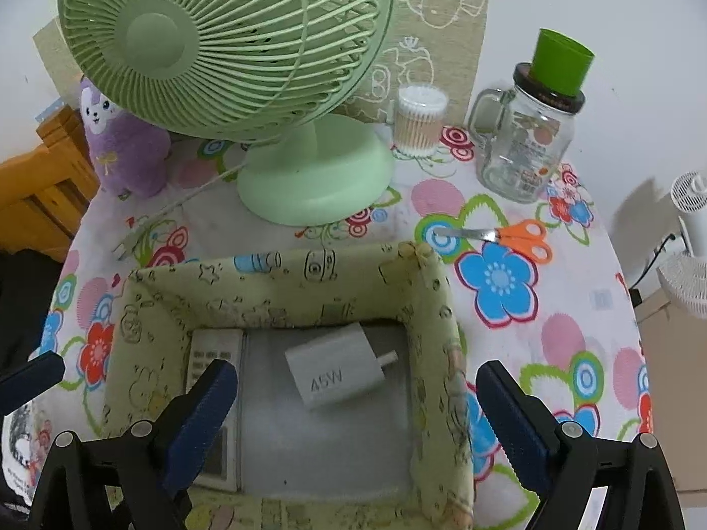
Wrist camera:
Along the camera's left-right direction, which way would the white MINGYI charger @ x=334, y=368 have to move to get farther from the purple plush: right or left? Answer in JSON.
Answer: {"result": "right"}
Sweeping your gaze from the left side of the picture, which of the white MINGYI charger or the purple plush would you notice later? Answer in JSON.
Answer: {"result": "the white MINGYI charger"}
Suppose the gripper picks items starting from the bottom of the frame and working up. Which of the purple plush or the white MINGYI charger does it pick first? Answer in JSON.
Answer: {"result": "the white MINGYI charger"}
